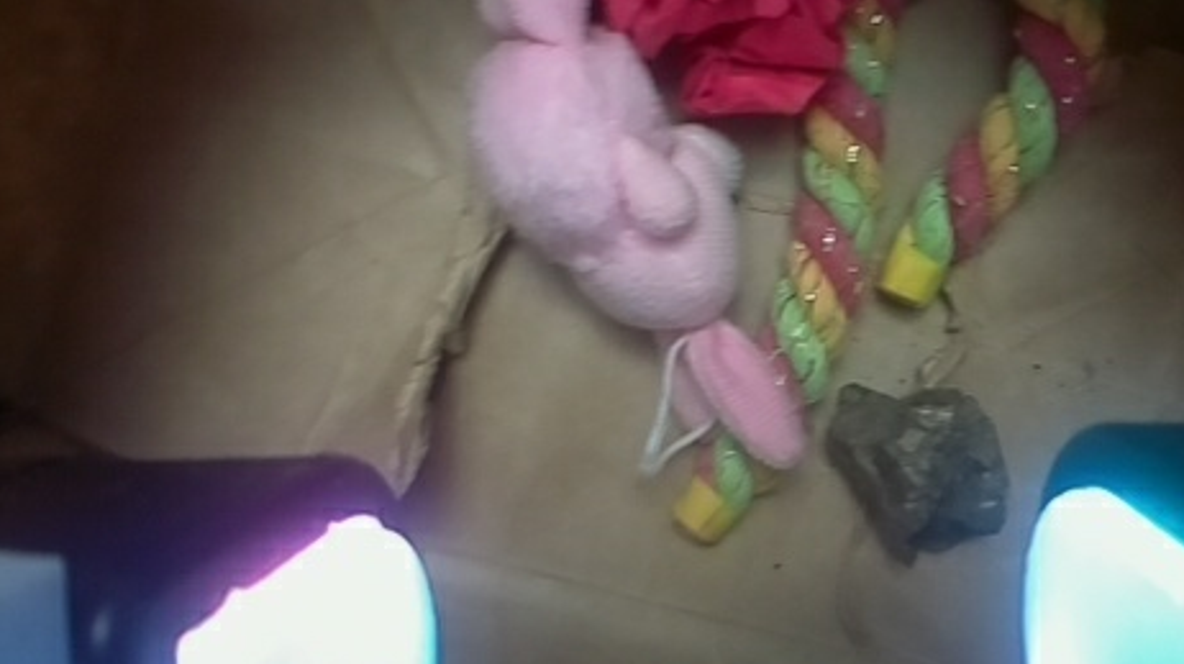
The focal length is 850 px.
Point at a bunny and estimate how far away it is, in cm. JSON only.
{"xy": [621, 193], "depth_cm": 14.5}
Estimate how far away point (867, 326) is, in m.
0.193
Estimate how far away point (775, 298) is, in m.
0.182
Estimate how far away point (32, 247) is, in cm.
17.4
